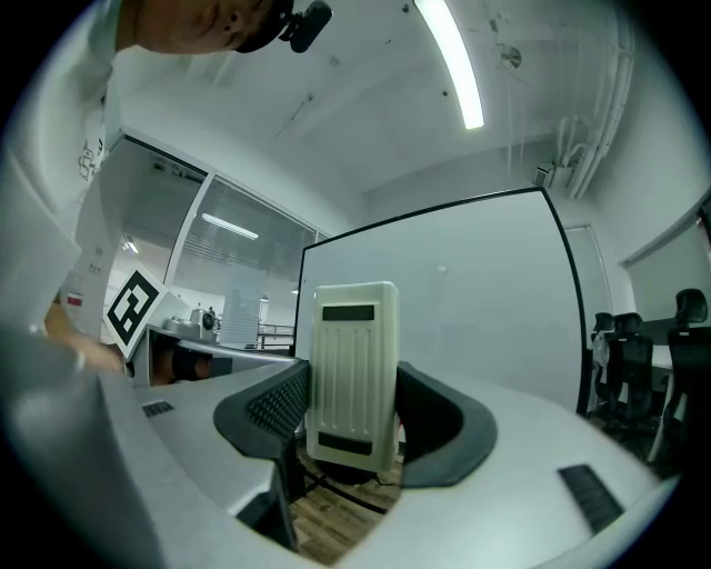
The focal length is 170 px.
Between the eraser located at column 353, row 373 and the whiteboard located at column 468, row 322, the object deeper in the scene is the whiteboard.
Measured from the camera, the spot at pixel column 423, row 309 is 21.4 inches away.
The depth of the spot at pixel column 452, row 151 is 81.2 inches.
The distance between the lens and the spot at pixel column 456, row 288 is 19.6 inches.
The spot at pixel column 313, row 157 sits 80.5 inches from the camera.
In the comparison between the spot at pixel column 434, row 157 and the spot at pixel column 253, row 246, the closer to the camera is the spot at pixel column 253, row 246.
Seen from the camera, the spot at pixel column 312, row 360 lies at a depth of 3.6 inches.
